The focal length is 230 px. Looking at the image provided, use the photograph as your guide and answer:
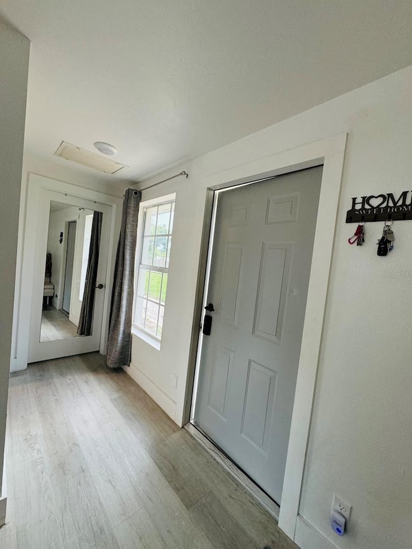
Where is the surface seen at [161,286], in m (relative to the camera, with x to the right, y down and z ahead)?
(-0.47, 0.13, 2.39)

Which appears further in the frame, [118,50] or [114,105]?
[114,105]

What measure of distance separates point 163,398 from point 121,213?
2.20m

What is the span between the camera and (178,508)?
1252mm

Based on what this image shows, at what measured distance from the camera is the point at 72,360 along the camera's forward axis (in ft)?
9.08

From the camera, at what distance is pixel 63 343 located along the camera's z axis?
2772 mm

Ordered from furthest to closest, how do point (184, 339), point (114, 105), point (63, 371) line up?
1. point (63, 371)
2. point (184, 339)
3. point (114, 105)

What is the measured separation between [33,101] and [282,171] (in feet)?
5.07

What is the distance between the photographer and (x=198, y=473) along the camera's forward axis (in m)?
1.48

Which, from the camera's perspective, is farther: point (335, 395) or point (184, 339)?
point (184, 339)

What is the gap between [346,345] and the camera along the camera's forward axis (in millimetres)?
1013

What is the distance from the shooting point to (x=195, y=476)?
4.76ft

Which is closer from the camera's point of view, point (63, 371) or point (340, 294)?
point (340, 294)

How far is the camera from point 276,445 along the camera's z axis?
1347mm

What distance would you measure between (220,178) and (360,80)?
87cm

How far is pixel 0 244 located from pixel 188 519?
1641 millimetres

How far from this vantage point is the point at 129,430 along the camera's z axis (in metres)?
1.77

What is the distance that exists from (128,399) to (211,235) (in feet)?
5.69

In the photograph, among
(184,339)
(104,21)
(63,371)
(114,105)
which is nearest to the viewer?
(104,21)

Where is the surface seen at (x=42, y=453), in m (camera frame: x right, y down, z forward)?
(-1.08, 1.18, 1.49)

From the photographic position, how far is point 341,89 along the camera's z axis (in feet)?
3.41

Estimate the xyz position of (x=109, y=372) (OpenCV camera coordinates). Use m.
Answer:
(-1.11, 1.13, 2.60)

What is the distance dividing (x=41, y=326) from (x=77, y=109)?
230 cm
